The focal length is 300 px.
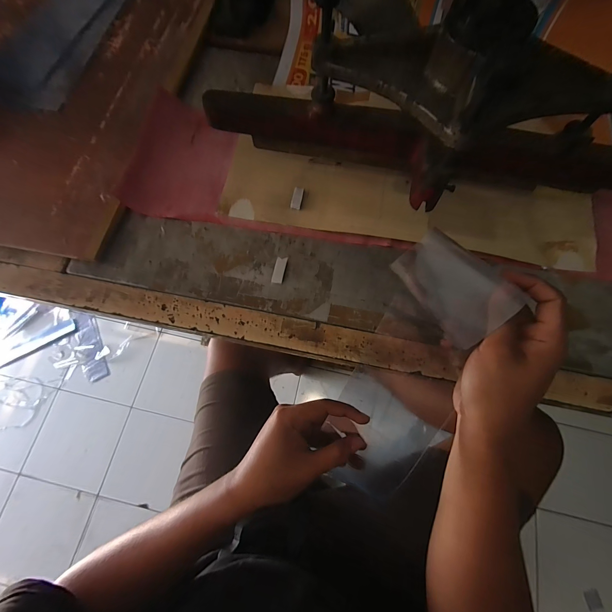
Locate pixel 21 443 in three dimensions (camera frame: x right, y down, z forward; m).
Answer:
(-1.086, 0.523, 1.135)

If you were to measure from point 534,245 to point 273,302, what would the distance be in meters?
0.32

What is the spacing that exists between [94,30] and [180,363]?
1.02 metres

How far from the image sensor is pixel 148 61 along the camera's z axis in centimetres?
43.7

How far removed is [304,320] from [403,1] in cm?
32.0

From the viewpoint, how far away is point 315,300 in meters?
0.33

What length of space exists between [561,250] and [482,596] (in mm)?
375

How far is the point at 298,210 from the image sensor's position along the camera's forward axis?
36.5 centimetres

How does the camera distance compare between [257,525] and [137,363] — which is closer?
[257,525]

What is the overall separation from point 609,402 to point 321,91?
0.42m

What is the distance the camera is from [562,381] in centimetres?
30.8

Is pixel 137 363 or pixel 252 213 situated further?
pixel 137 363

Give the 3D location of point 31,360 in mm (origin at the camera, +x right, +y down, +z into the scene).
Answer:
(-1120, 224, 1214)

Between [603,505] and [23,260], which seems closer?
[23,260]

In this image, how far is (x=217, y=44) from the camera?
46.1 centimetres

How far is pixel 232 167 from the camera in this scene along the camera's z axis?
39.2cm

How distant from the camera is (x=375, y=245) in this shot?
0.35m

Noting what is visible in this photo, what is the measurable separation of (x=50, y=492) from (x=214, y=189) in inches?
53.41

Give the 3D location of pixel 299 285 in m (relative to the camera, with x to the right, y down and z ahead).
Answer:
(-0.008, -0.024, 0.336)

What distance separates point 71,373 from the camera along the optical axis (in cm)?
121.5

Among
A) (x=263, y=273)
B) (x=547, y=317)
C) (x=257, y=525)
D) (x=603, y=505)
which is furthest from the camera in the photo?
(x=603, y=505)

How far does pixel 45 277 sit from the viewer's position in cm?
34.6

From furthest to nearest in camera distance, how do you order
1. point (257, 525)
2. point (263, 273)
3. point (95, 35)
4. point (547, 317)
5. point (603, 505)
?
point (603, 505)
point (95, 35)
point (257, 525)
point (263, 273)
point (547, 317)
